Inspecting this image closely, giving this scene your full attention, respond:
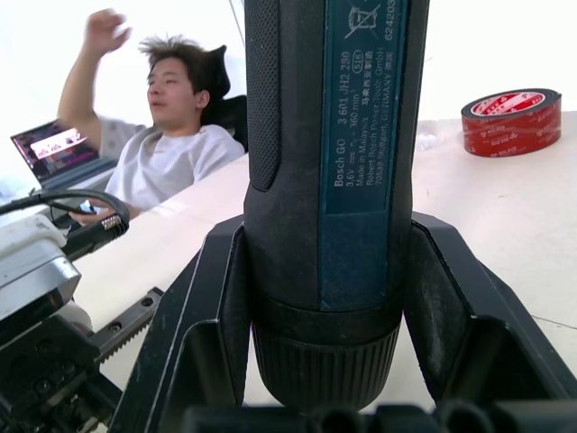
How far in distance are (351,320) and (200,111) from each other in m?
1.09

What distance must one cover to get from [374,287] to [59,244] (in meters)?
0.09

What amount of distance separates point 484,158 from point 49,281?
466mm

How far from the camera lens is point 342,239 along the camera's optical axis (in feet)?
0.22

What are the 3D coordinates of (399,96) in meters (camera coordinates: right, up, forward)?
(0.020, 0.021, 0.063)

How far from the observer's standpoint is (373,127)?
0.06 metres

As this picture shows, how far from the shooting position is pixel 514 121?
39.9 centimetres

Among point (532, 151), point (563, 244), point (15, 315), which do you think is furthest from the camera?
point (532, 151)

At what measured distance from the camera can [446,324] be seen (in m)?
0.06

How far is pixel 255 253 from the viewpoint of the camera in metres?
0.08

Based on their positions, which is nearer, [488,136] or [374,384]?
[374,384]

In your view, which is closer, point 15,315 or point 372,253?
point 372,253

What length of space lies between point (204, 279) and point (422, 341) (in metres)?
0.05

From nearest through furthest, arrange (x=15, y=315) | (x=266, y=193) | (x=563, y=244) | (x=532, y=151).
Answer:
(x=266, y=193)
(x=15, y=315)
(x=563, y=244)
(x=532, y=151)

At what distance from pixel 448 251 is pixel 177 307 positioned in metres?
0.05

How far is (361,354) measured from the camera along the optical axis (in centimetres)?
7.6

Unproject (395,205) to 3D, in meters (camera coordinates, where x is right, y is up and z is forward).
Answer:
(0.021, 0.002, 0.068)

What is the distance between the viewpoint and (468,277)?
2.46 inches

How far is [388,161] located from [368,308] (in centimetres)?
3.1

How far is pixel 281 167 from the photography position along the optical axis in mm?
66

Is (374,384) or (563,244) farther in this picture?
(563,244)

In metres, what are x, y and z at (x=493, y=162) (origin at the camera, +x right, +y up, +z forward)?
(0.242, 0.059, 0.417)

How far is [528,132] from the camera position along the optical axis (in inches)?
15.81
